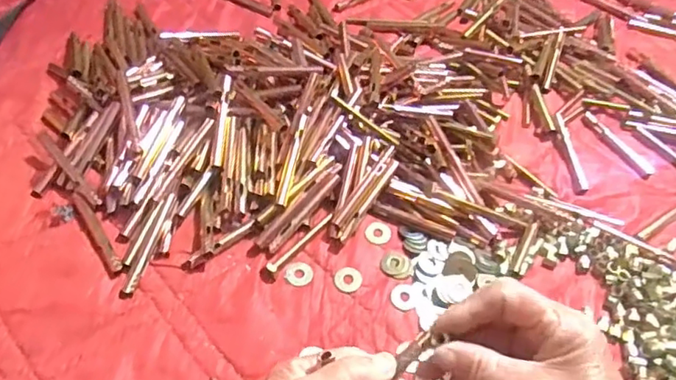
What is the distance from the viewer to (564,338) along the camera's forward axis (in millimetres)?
292

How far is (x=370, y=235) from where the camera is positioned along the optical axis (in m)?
0.48

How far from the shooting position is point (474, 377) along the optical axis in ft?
1.00

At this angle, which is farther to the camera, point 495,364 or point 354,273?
point 354,273

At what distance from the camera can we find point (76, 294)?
0.43 m

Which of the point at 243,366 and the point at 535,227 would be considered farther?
the point at 535,227

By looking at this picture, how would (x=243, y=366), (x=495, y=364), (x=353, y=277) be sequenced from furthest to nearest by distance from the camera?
(x=353, y=277) > (x=243, y=366) > (x=495, y=364)

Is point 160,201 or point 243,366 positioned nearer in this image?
point 243,366

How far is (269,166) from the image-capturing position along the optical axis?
0.49 metres

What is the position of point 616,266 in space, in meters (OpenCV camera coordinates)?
(0.234, 0.065, 0.476)

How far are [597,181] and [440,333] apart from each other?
31.1cm

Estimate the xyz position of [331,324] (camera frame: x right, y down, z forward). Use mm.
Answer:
(-5, 103, 435)

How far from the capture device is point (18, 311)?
41.6cm

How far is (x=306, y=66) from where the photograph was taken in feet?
1.74

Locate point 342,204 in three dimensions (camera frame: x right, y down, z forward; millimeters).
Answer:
(4, 12, 487)

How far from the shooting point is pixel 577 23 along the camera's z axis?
695 millimetres

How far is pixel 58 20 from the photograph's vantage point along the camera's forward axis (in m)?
0.61

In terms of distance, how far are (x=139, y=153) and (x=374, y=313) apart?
0.24 m

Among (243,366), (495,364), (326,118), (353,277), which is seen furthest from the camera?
(326,118)

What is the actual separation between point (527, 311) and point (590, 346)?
34 millimetres

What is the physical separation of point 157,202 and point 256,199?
0.08 meters

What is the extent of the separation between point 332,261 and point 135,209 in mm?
167

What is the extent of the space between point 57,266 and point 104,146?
4.58 inches
